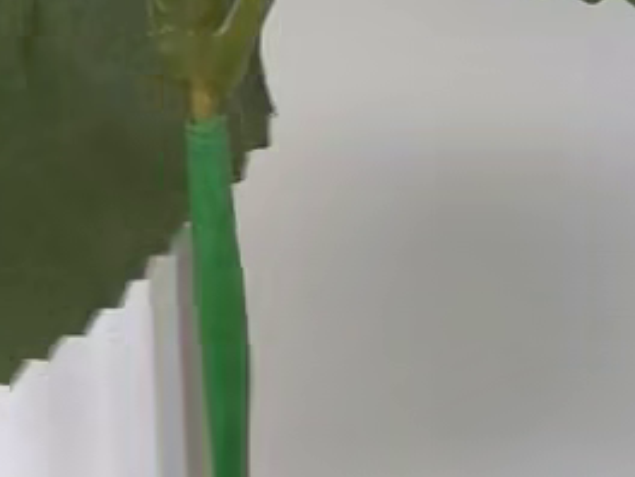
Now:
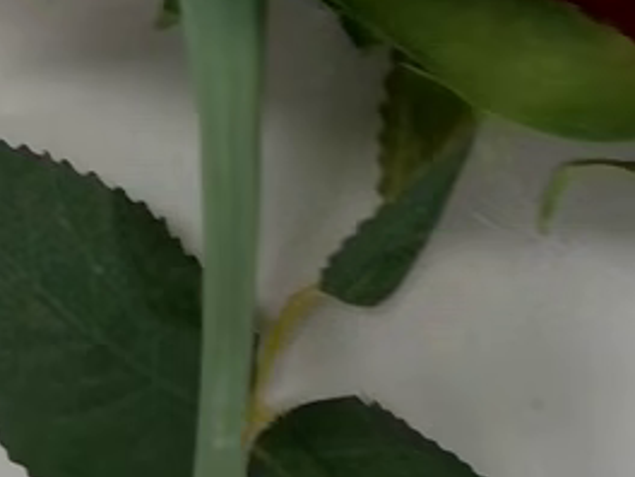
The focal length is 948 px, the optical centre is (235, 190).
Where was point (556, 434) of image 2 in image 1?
out of view
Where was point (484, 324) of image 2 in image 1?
out of view
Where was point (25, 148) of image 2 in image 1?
out of view
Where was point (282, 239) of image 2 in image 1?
out of view
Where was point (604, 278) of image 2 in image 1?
out of view
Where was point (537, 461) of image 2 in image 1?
out of view
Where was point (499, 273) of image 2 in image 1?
out of view
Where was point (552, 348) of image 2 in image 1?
out of view
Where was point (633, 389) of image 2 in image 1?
out of view
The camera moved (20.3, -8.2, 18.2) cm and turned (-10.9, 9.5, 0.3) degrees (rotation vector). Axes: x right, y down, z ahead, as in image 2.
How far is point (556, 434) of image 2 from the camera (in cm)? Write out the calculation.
Same point in image 1: out of view, so can't triangulate
Depth by eye ≈ 12.9 cm
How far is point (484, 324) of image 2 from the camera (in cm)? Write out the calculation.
Same point in image 1: out of view, so can't triangulate
Depth by eye ≈ 12.6 cm
